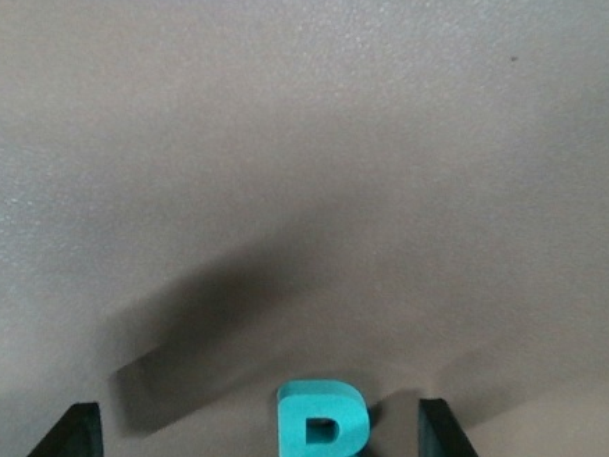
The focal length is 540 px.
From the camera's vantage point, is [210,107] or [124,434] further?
[124,434]

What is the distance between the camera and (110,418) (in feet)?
0.50

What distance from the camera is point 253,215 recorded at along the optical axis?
0.14 metres

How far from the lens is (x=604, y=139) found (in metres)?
0.14

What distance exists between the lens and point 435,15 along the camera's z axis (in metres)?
0.13

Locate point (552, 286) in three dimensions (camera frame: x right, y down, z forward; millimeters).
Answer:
(66, 16, 145)

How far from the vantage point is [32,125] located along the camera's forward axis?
133 mm

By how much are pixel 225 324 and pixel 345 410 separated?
0.04m

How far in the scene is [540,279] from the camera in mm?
144

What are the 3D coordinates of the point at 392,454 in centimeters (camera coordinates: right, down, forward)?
(2.6, 6.6, 15.7)

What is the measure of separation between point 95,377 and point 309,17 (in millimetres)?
112

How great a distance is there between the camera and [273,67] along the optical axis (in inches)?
5.11

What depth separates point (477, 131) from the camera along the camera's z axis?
134 mm

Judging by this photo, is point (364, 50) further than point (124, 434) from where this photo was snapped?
No

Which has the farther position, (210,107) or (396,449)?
(396,449)

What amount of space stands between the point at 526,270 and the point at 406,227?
0.03 metres

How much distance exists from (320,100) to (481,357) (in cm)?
8.3

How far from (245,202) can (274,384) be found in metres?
0.05

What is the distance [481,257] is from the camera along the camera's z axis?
0.14 meters

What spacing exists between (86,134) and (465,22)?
97 mm

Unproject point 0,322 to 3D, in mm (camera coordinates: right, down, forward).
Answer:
(-83, 26, 146)
